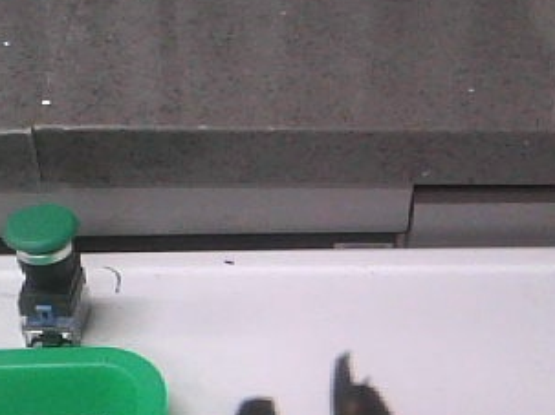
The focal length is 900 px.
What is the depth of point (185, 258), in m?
0.572
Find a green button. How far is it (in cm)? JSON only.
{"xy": [37, 227], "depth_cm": 47.4}
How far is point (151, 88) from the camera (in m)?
0.560
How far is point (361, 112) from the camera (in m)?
0.544
